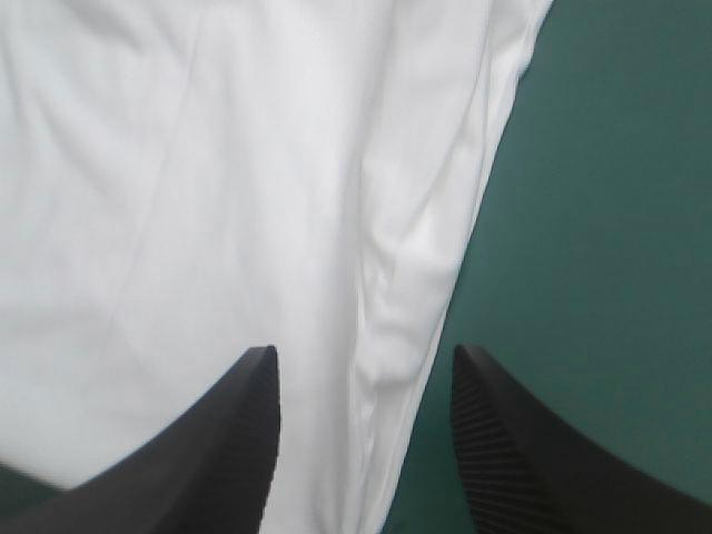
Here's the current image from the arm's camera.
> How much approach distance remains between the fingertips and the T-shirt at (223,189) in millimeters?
About 177 millimetres along the axis.
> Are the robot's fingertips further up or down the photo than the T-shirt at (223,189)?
In the photo, the robot's fingertips appear further down.
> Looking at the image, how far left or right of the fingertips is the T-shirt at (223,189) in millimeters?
Should be 71 millimetres to the left.
